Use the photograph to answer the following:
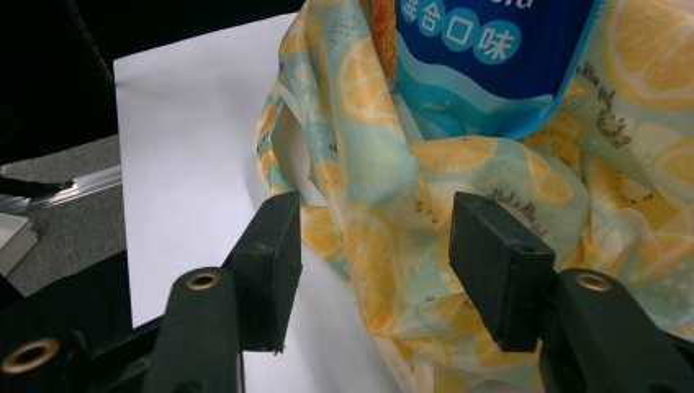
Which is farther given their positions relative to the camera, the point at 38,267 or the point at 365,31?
the point at 38,267

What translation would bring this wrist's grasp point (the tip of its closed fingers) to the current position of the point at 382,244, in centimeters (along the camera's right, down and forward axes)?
(0.4, 1.1, 1.7)

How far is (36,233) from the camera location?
1085mm

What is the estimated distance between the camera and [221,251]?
200mm

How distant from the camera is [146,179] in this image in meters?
0.241

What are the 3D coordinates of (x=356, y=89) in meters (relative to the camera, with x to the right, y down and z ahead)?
(0.004, -0.043, 0.142)

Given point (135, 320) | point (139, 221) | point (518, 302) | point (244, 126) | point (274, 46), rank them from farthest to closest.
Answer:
point (274, 46), point (244, 126), point (139, 221), point (135, 320), point (518, 302)

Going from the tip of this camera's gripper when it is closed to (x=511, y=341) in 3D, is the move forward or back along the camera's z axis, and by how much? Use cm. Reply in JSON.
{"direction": "back", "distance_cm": 4.5}

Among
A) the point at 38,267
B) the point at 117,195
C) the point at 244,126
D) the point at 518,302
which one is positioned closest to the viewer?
the point at 518,302

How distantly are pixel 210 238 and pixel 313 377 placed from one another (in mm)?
99

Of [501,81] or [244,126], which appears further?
[244,126]

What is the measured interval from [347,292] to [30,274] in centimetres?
122.4

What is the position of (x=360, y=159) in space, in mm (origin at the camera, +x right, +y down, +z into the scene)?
(5, -13, 130)

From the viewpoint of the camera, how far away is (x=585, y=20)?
0.388ft

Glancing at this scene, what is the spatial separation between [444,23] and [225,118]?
0.632 feet

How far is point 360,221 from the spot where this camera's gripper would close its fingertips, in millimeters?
16

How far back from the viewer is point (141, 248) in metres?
0.205

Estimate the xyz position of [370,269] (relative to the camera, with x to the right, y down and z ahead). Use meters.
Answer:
(0.009, 0.027, 0.130)

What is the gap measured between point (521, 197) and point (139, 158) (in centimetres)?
24.8

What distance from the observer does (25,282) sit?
984mm

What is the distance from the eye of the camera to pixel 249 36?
1.209 feet

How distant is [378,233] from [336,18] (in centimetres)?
10.8

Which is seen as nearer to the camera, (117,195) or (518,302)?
(518,302)

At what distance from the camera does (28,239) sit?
105.4 centimetres

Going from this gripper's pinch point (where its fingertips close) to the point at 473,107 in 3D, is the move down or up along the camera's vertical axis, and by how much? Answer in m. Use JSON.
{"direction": "up", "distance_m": 0.045}

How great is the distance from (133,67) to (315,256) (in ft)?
0.944

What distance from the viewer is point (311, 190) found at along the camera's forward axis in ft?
0.702
